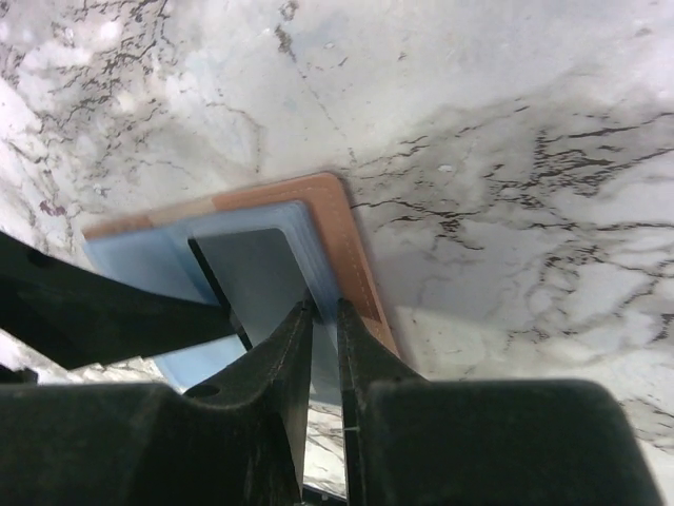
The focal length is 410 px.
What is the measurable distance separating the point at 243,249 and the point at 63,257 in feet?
0.549

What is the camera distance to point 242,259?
16.3cm

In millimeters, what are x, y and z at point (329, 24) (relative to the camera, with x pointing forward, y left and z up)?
(109, 3, 62)

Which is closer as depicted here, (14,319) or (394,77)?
(394,77)

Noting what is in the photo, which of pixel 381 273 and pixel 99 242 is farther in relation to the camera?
pixel 99 242

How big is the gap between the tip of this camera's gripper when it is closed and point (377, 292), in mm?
21

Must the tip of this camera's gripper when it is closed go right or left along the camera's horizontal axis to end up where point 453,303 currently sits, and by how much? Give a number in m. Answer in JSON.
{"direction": "right", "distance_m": 0.044}

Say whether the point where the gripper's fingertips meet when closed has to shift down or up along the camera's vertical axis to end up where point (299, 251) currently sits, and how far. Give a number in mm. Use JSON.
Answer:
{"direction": "up", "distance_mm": 21}

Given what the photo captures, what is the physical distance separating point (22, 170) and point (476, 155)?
23.9 centimetres

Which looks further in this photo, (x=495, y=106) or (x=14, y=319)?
(x=14, y=319)

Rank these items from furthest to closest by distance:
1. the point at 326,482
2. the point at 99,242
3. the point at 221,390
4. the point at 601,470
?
1. the point at 326,482
2. the point at 99,242
3. the point at 221,390
4. the point at 601,470

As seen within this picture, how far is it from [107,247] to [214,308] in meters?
0.079

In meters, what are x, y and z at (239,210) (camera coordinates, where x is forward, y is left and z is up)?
(0.159, 0.039, 0.018)

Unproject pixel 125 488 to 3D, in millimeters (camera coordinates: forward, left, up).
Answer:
(31, 16, -18)

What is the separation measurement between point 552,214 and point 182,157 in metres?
0.132

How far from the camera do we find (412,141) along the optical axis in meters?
0.116

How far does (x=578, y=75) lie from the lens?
91 mm

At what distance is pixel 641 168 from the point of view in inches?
3.73

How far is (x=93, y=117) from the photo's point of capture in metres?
0.173

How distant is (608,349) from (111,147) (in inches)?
7.99

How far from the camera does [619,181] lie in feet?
0.323

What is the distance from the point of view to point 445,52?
0.101m

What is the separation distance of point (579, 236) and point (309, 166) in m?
0.083

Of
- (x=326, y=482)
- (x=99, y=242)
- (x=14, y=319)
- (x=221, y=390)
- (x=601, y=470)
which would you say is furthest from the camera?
(x=326, y=482)

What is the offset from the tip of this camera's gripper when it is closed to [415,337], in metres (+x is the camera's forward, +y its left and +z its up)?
(0.007, -0.034, -0.011)

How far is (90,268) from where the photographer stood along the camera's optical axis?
248 mm

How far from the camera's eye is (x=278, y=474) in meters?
0.078
